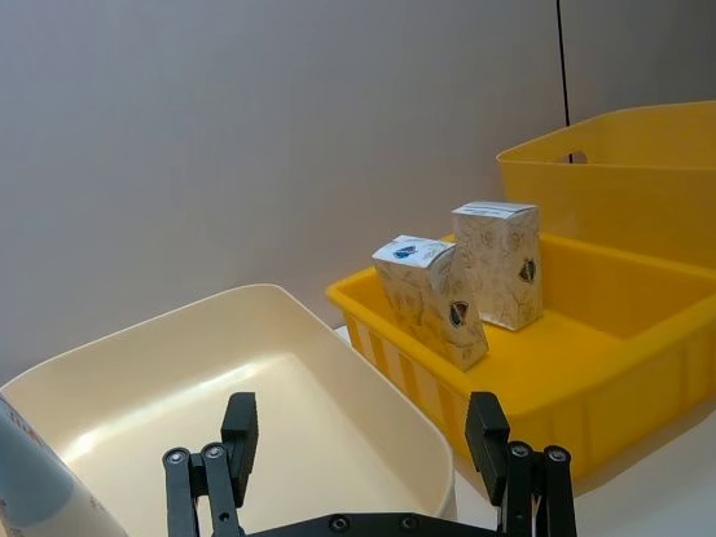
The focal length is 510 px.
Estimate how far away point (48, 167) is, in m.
0.39
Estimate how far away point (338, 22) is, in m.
0.44
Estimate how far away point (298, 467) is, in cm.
34.8
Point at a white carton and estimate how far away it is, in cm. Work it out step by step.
Pixel: (497, 233)
Opposite edges: (495, 202), (501, 325)
Size in pixels = √((501 - 495)² + (325 - 202)²) = 123 px
Real size ≈ 10.3 cm
Distance = focal length × real size / size in pixels = 510 × 10.3 / 123 = 42.7 cm
